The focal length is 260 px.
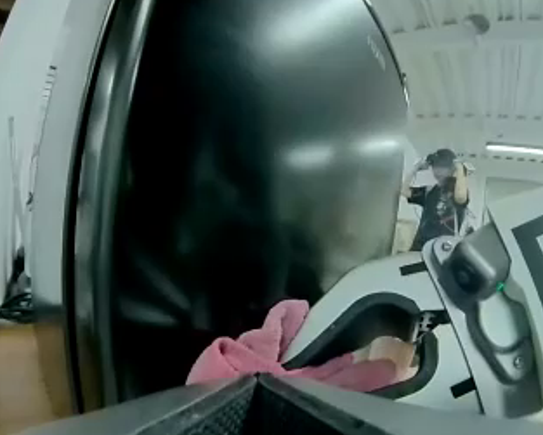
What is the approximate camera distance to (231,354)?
0.114 metres

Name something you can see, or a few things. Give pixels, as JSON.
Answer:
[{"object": "cloth", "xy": [255, 338]}]

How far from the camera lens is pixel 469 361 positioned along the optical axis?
9.7cm

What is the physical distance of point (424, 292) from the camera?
0.127 m

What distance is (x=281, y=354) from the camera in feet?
0.438

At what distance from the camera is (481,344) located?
0.323 ft

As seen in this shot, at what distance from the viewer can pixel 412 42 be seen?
7.027 feet

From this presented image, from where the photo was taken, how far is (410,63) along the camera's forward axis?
2635 mm

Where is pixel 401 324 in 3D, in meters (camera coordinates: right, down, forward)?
(0.078, 0.062, 0.139)

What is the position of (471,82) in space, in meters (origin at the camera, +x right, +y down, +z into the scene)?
(2.376, -1.656, 2.602)

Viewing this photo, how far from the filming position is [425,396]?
0.096 m
